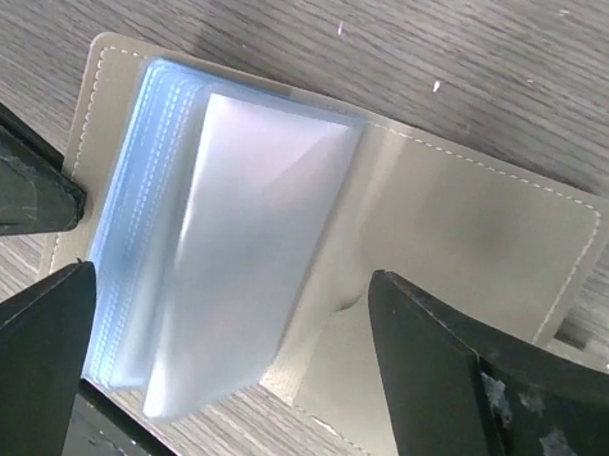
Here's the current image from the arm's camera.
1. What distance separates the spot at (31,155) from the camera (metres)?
0.140
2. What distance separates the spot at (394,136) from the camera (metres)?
0.175
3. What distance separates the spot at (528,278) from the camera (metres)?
0.171
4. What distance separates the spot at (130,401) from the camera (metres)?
0.227
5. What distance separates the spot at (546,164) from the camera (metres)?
0.165
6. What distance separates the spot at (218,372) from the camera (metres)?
0.169
